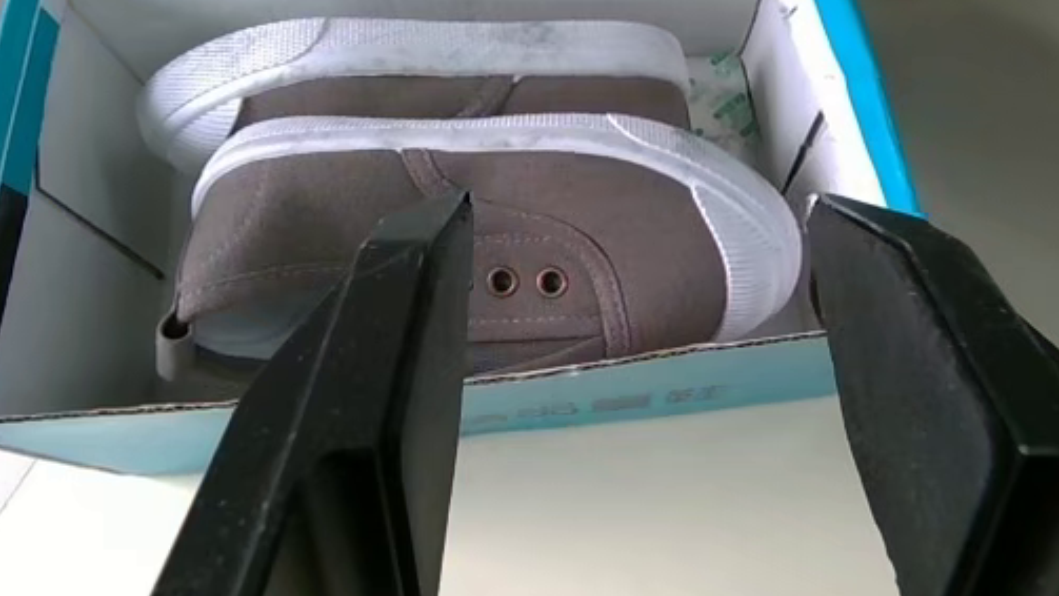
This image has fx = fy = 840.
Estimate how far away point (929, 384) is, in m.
0.071
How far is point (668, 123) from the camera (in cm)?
20.7
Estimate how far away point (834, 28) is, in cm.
18.7
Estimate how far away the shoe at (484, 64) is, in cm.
21.5
